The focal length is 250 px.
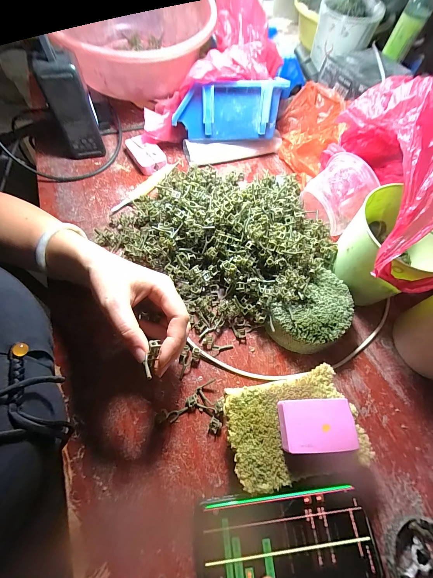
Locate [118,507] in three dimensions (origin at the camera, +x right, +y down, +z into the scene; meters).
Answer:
(-0.097, 0.216, 0.249)

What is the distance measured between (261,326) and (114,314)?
186 millimetres

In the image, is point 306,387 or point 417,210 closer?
point 417,210

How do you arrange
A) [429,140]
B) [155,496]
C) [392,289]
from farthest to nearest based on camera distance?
[392,289] → [155,496] → [429,140]

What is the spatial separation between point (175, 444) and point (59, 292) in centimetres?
23.8

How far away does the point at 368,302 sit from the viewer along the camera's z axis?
1.138ft

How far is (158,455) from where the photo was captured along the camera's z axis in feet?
0.881

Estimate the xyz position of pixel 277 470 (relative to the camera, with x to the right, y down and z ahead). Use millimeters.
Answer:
(57, 169, 235)

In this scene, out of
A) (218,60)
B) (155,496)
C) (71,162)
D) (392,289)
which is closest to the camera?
(155,496)

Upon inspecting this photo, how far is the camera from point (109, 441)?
10.67 inches

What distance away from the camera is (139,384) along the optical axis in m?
0.295

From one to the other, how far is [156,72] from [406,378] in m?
0.532

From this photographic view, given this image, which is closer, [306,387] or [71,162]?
[306,387]

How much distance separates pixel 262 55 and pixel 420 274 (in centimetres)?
36.9

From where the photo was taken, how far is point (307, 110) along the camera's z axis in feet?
1.639

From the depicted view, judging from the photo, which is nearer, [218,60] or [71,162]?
[218,60]

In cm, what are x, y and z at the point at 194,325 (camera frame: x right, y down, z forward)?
(-2.9, 4.7, 32.6)

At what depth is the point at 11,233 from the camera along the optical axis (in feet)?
0.981

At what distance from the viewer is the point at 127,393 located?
11.51 inches

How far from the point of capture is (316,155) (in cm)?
43.5

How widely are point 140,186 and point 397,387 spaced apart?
469 mm

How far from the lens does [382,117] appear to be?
0.256 m

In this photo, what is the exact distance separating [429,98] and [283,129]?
1.056ft
